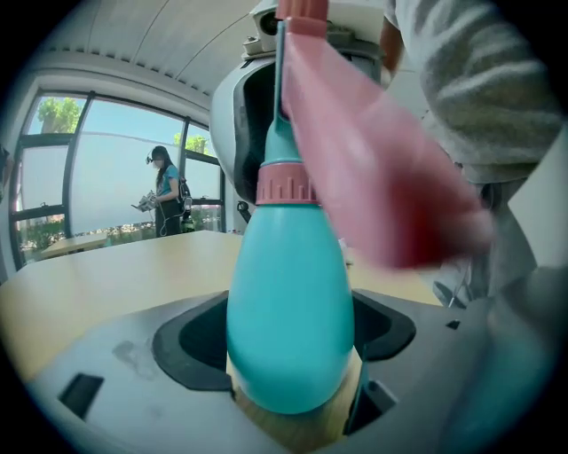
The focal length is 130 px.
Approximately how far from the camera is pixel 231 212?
8.862 ft

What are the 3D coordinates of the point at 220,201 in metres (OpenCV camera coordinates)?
(-1.376, -0.527, 2.625)

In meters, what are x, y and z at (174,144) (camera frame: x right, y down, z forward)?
(-1.872, -1.390, 1.644)

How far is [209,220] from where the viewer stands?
2.52 m

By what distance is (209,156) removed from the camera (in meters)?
2.25

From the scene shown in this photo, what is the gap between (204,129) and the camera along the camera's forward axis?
2.06m

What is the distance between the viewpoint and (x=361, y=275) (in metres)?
0.27

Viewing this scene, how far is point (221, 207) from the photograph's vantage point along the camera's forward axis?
2692 mm

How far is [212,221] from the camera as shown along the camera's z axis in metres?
2.60

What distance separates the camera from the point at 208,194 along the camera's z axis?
7.773 ft

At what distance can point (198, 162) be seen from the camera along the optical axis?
208.0 centimetres

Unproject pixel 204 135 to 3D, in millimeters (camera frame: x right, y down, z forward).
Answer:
(-1605, -1807, 2096)

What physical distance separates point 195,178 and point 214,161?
0.55m
